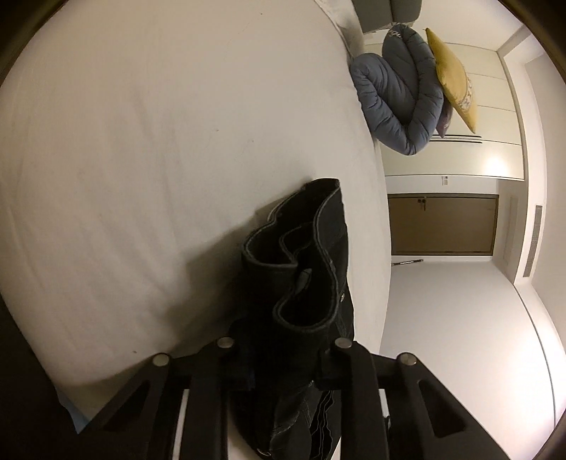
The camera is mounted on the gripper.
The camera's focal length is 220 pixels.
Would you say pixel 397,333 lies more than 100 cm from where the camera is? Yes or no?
yes
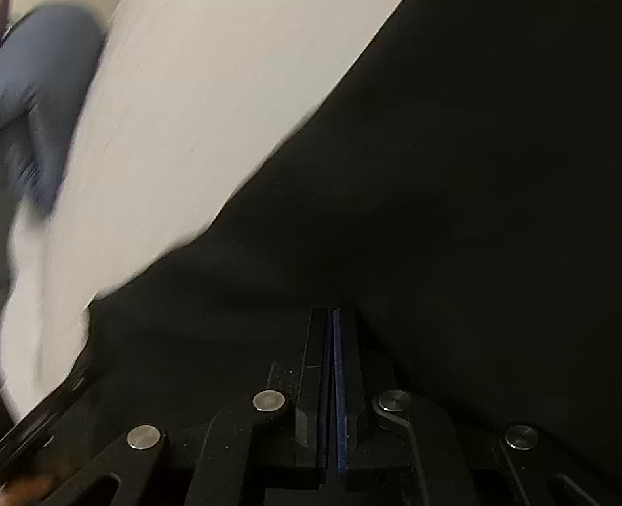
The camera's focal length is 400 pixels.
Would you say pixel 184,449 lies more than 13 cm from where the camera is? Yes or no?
no
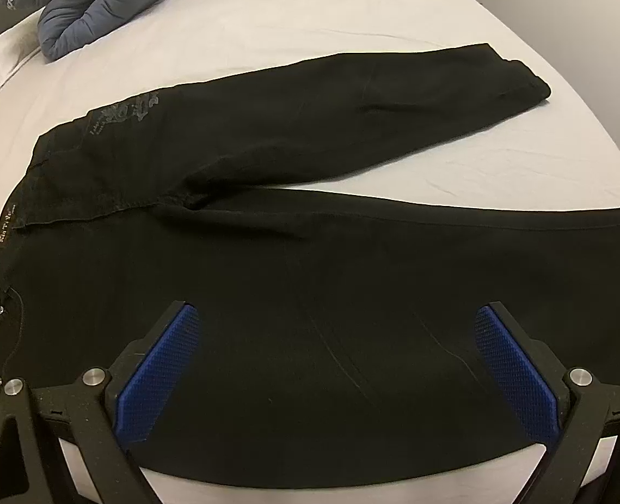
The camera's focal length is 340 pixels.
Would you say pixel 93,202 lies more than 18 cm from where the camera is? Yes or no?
yes
